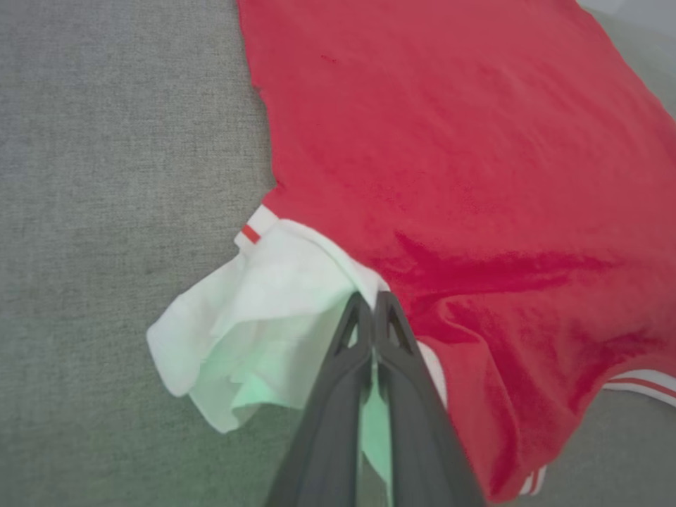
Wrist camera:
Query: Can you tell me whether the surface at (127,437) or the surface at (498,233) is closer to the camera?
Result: surface at (127,437)
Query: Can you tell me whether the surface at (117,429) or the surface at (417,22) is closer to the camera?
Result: surface at (117,429)
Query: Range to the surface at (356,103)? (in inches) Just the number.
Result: 7.2
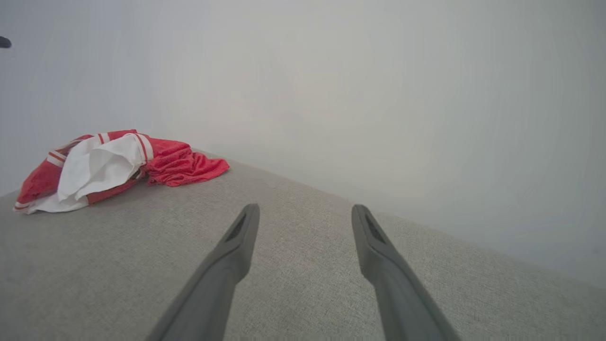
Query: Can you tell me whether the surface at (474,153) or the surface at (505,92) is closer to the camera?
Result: surface at (505,92)
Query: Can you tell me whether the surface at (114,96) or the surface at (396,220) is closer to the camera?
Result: surface at (396,220)
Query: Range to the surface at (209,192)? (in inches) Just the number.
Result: 13.6
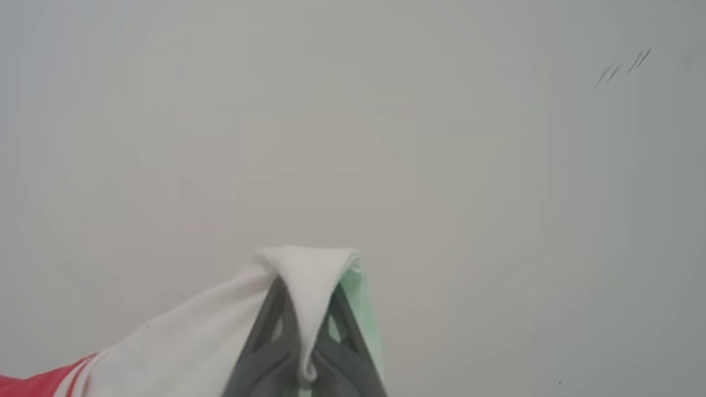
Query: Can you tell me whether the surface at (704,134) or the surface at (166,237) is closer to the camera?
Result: surface at (704,134)
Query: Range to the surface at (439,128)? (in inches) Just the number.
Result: 16.1
